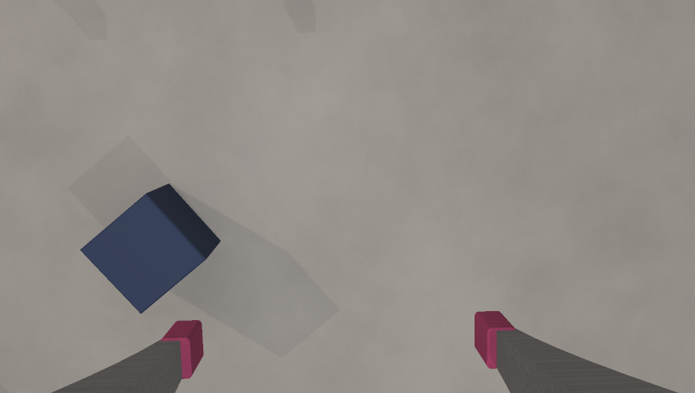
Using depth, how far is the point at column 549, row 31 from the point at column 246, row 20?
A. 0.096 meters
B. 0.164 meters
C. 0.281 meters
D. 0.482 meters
B. 0.164 meters
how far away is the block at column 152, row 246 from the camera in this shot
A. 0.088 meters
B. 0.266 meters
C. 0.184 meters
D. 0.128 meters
B. 0.266 meters
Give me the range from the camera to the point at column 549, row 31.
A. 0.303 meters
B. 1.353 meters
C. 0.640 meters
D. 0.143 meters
A. 0.303 meters
